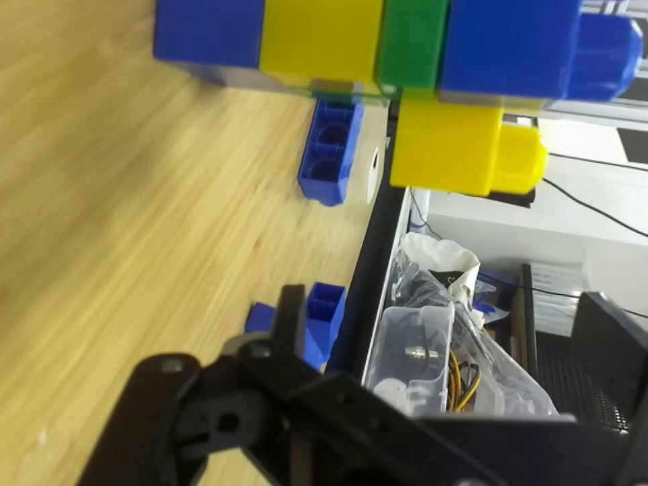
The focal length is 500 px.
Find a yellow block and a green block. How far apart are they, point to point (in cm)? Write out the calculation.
Yellow block: at (320, 32), depth: about 16.6 cm
Green block: at (413, 25), depth: about 16.0 cm
Gap across the image: about 3.0 cm
Depth gap = 16.6 - 16.0 = 0.6 cm
Distance = sqrt(gap across the image^2 + depth gap^2) = sqrt(3.0^2 + 0.6^2) = 3.1 cm
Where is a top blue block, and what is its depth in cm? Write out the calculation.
Position in the image: (209, 29)
Opposite edges: (156, 26), (261, 34)
Size in pixels = sqrt((261 - 156)^2 + (34 - 26)^2) = 105 px
Real size: about 3.6 cm
Depth = focal length * real size / size in pixels = 500 * 3.6 / 105 = 17.1 cm
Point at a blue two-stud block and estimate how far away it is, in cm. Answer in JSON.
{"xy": [335, 129], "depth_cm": 38.7}
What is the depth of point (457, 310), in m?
1.085
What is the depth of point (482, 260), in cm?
208.3
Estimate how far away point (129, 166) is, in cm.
17.1
